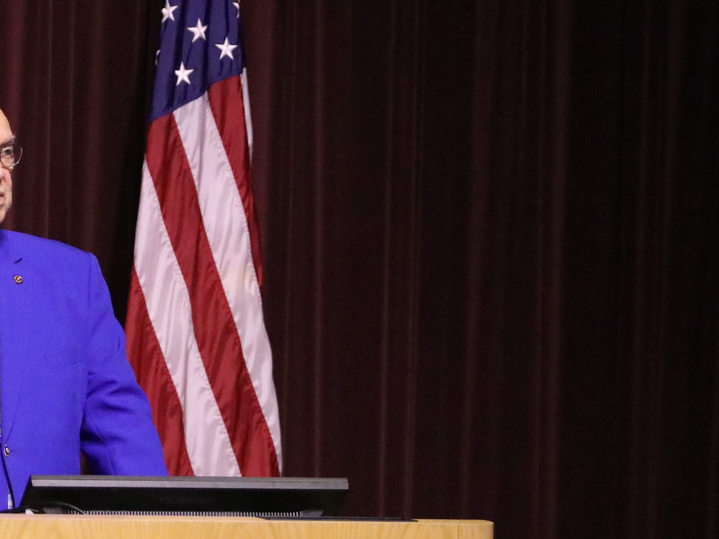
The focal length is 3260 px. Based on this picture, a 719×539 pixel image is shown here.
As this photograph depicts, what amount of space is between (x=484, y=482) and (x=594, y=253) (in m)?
0.84

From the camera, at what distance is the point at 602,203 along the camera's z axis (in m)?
10.1

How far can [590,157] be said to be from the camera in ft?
33.1

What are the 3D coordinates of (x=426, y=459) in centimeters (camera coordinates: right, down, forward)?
(20, 56, 965)

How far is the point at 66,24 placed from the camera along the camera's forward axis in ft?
29.3

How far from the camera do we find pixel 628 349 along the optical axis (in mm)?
10100

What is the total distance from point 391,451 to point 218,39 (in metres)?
1.52

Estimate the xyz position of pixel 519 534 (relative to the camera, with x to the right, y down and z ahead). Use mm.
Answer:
(480, 793, 9753)

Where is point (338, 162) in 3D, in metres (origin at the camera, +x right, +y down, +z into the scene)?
(-0.06, -0.31, 9.54)

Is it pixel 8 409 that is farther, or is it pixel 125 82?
pixel 125 82

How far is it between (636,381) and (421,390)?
762mm

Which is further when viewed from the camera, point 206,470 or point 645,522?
point 645,522

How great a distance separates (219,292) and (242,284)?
0.06m

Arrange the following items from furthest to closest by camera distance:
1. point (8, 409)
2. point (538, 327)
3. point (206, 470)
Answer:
point (538, 327) → point (206, 470) → point (8, 409)

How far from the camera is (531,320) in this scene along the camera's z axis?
9.91 metres

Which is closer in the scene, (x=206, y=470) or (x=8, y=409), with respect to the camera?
(x=8, y=409)

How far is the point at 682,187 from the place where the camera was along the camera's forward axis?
10.3 m

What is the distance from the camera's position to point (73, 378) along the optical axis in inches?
252

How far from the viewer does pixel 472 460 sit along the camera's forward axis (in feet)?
31.8

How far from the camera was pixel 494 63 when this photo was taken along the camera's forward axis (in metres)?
9.87

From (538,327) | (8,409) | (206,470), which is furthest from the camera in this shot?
(538,327)

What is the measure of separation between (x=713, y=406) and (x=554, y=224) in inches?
32.8

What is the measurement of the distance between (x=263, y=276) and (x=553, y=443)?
1.08m
